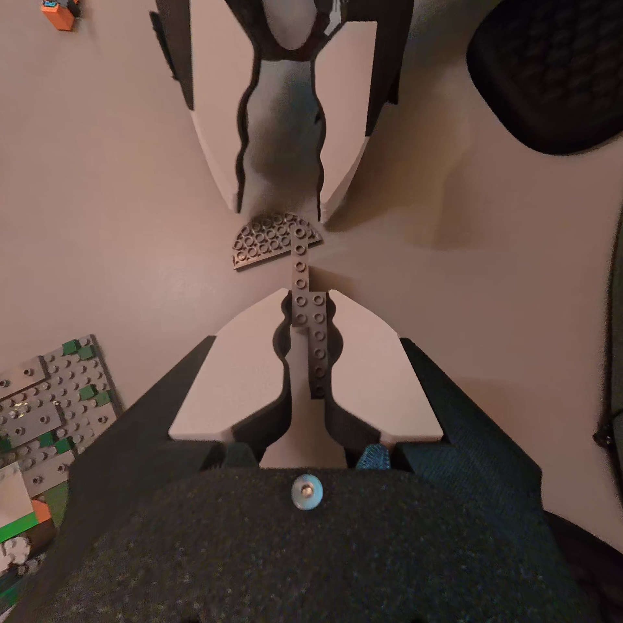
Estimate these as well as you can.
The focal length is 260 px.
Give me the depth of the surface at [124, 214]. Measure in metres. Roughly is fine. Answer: 0.19 m
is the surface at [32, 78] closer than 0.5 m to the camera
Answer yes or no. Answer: Yes
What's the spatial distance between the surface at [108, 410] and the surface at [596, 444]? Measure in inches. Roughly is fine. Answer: 12 in
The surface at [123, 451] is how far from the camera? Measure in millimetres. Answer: 58 mm
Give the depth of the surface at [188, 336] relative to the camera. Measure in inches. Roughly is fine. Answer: 7 in
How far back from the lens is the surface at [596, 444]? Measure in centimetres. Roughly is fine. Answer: 17 cm
